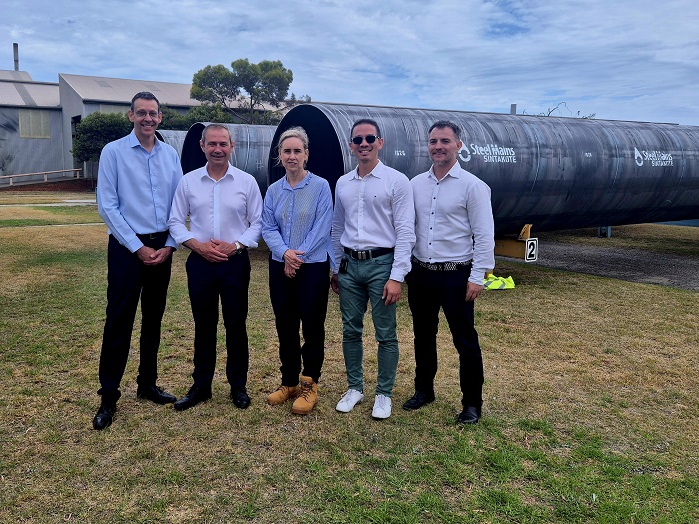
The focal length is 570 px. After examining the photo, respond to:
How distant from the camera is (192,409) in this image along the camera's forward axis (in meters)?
4.29

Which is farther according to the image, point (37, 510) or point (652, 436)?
point (652, 436)

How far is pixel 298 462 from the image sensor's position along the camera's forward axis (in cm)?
356

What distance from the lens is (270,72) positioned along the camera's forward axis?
1710 inches

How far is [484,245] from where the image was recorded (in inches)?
154

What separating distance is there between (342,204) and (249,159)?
918 centimetres

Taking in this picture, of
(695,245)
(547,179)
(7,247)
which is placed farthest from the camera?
(695,245)

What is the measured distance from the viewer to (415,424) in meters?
4.09

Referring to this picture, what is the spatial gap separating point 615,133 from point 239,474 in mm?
9364

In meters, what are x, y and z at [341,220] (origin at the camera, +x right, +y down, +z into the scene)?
(-0.06, -0.31, 4.23)

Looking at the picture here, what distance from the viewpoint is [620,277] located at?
9906mm

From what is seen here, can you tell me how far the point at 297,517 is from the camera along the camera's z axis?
3.00m

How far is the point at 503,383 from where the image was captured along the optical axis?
4.91 m

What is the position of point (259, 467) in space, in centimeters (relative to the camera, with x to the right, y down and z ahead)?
(-55, 125, 350)

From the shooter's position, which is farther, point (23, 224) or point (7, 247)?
point (23, 224)

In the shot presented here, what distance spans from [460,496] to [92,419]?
2.63 metres

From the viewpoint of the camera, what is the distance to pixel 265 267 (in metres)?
10.3

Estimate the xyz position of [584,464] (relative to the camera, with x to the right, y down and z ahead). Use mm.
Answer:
(1465, 1263, 3572)

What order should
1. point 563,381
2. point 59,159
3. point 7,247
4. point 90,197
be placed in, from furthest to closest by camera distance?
point 59,159 → point 90,197 → point 7,247 → point 563,381

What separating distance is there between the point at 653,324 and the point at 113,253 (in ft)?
19.7

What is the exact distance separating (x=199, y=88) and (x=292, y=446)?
4324cm

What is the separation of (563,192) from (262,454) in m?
7.41

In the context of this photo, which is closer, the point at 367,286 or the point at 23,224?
the point at 367,286
